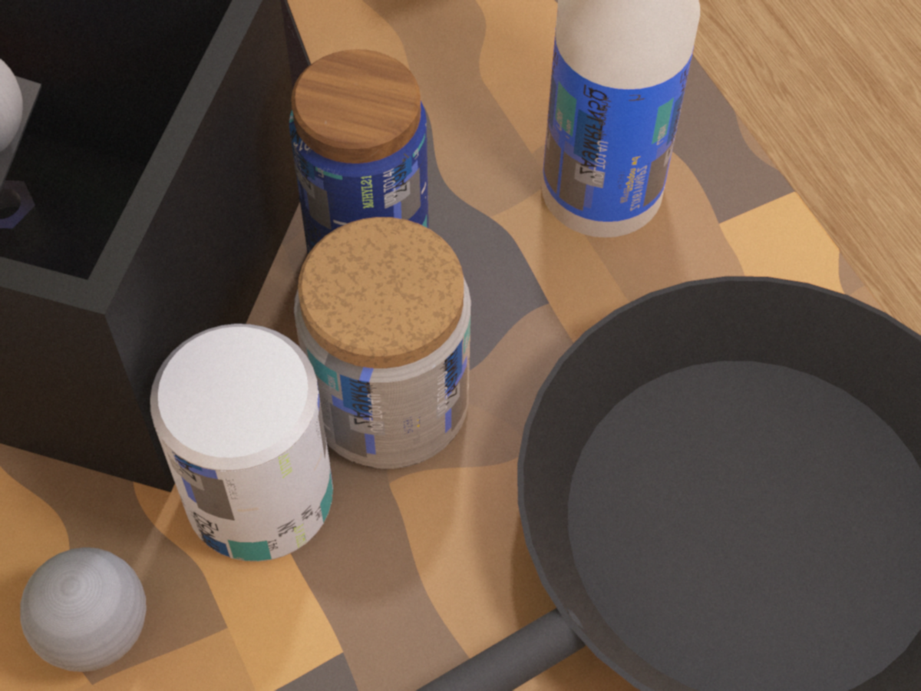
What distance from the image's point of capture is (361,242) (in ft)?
2.28

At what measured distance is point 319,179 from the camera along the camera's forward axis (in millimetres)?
723

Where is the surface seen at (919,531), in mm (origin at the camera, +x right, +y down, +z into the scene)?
(228, 93, 742)

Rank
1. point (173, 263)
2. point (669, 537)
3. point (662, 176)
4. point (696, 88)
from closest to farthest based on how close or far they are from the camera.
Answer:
point (173, 263)
point (669, 537)
point (662, 176)
point (696, 88)

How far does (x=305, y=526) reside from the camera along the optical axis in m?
0.72

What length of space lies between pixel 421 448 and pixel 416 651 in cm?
10.0

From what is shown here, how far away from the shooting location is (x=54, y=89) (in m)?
0.82

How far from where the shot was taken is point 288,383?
26.02 inches

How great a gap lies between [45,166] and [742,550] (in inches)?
17.50

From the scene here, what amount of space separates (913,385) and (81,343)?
1.347 feet

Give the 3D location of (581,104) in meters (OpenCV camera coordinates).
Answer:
(0.061, -0.121, 0.749)

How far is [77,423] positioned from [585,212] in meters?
0.29

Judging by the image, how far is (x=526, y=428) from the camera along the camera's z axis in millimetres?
724

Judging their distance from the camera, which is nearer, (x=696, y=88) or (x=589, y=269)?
(x=589, y=269)

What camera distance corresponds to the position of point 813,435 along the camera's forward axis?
769 millimetres

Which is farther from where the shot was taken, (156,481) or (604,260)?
(604,260)

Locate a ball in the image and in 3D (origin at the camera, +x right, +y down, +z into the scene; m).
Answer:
(83, 609), at (-0.168, 0.118, 0.665)

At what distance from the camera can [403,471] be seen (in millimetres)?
761
